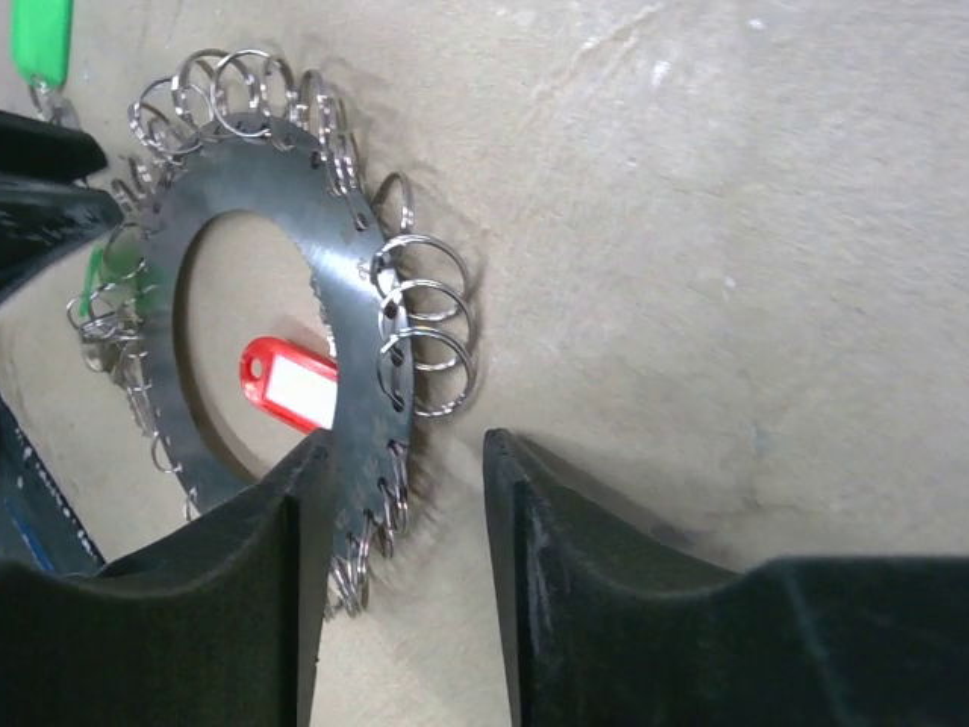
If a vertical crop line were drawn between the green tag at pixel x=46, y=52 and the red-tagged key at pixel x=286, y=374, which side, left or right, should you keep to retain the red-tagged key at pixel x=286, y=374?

right

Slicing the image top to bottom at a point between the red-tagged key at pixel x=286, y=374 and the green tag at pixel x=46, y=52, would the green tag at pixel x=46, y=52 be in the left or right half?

left

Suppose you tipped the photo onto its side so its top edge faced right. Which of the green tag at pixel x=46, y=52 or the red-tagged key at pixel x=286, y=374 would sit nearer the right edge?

the green tag

